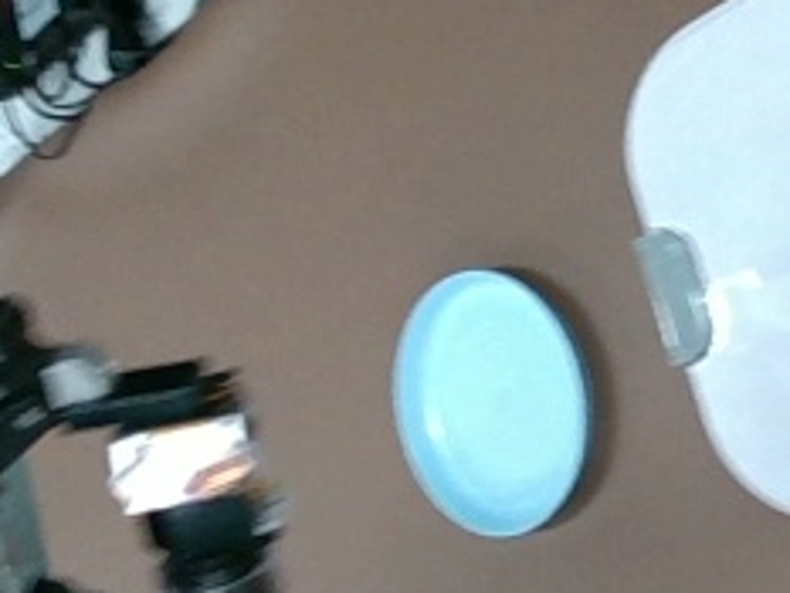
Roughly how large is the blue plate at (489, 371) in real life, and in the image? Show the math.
Physical size ≈ 18.2 cm
Edge pixels: (491, 272), (491, 533)
Apparent size = 533 − 272 = 261 px
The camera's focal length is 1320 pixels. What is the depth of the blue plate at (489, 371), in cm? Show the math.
Depth = focal length × physical size ÷ apparent size = 1320 × 18.2 ÷ 261 = 92.0 cm
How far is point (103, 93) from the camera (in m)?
1.262
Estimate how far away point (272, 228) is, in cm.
109.4
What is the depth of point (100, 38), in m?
1.257
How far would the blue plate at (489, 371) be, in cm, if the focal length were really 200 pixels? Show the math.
Depth = focal length × physical size ÷ apparent size = 200 × 18.2 ÷ 261 = 13.9 cm
